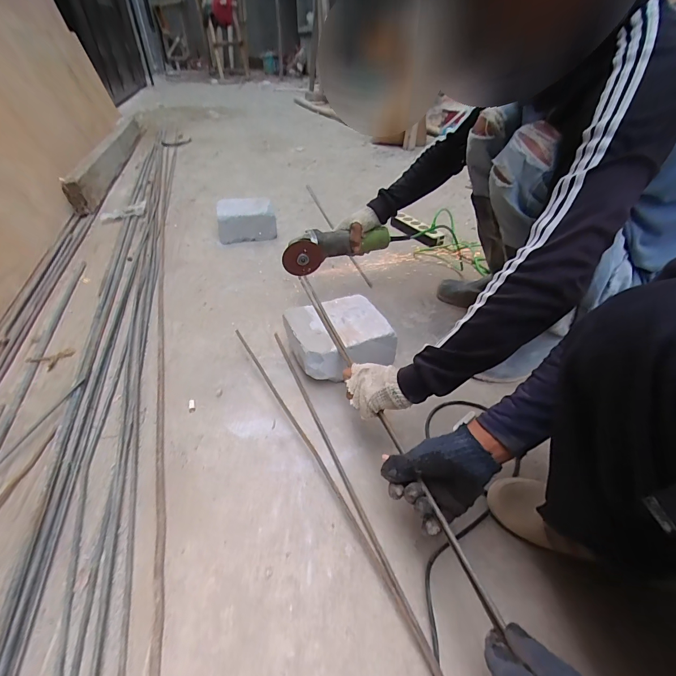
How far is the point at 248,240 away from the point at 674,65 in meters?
1.149

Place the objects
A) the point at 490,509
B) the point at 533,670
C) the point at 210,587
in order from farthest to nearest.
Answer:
the point at 490,509, the point at 210,587, the point at 533,670

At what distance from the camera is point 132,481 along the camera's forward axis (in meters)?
0.585

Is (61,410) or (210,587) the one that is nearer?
(210,587)

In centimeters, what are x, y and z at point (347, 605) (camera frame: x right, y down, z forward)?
(1.3, 34.2, 46.0)

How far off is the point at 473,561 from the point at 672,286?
1.411 ft

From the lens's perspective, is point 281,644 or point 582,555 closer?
point 281,644

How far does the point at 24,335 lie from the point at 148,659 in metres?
0.808

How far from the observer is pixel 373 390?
0.556m

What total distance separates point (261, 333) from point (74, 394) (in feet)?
1.313

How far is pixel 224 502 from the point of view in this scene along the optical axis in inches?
22.40

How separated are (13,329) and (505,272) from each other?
1.111 meters

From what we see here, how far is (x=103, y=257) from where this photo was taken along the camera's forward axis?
1208mm

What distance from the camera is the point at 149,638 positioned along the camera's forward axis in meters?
0.437

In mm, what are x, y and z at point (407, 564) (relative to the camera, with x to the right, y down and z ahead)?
(96, 310, 493)

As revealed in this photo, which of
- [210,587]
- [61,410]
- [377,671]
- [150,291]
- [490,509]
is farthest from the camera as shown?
[150,291]

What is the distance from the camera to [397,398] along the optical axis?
21.45 inches

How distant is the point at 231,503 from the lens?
0.568 meters

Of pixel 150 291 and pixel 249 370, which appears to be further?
pixel 150 291

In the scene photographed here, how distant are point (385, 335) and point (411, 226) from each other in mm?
761

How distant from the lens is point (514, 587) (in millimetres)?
479

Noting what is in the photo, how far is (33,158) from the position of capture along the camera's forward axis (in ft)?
5.049

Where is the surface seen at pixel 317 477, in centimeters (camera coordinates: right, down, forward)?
(-3.4, 22.8, 58.7)
